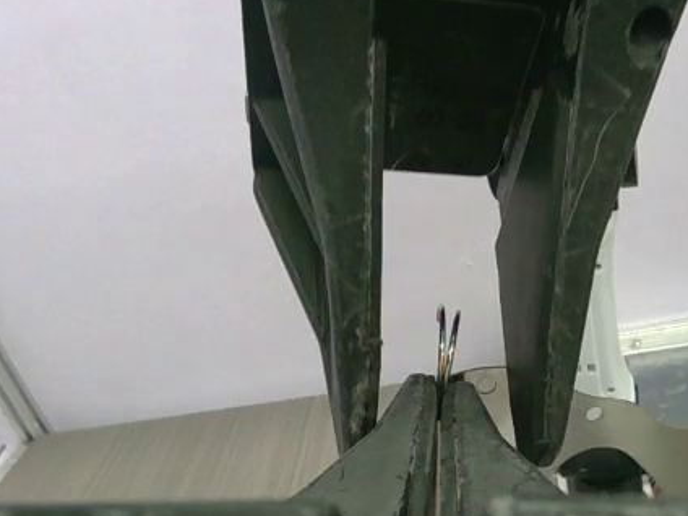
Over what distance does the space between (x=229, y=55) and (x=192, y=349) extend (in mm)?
389

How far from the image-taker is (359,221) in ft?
0.393

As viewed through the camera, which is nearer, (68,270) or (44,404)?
(68,270)

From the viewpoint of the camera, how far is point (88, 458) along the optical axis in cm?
95.0

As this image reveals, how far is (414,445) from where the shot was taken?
0.332 ft

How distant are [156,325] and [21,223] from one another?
0.199 metres

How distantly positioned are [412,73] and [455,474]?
94mm

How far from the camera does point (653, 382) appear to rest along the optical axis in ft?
2.508

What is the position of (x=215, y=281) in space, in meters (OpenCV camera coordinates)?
(-0.158, 0.031, 0.921)

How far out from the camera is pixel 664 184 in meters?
0.777

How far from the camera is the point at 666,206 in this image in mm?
788

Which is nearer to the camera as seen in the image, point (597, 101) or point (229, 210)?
point (597, 101)

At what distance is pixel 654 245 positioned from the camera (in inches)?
31.87

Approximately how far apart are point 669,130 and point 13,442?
0.949 meters

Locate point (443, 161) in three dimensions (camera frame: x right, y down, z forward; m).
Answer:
(0.025, -0.024, 0.174)

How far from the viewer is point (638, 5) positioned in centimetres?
11.4

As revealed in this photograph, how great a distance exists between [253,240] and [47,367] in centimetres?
36.3

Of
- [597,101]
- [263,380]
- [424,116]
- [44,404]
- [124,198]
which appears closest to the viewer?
[597,101]

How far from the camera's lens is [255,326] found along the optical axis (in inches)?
37.01

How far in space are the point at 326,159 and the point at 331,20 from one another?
2.2 cm

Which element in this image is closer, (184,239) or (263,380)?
(184,239)

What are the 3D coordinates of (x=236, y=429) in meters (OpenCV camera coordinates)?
(-0.135, 0.221, 0.919)

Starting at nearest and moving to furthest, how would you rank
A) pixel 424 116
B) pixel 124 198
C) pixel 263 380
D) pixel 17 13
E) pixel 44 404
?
pixel 424 116 → pixel 17 13 → pixel 124 198 → pixel 263 380 → pixel 44 404
